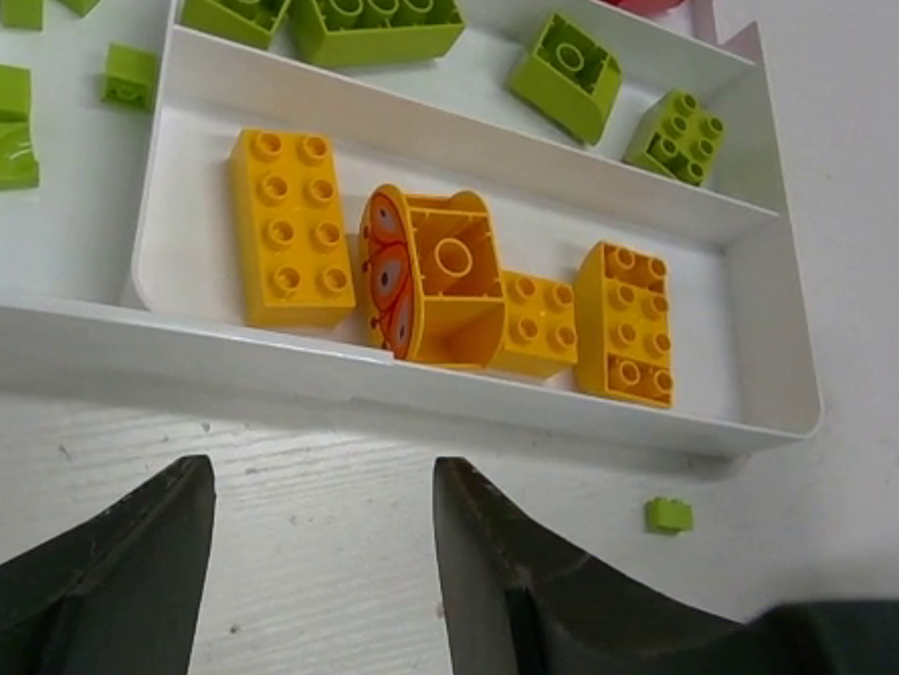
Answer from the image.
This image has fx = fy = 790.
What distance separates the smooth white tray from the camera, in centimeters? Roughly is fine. 25
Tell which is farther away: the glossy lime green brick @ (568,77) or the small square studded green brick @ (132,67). glossy lime green brick
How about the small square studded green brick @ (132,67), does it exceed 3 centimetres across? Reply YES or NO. NO.
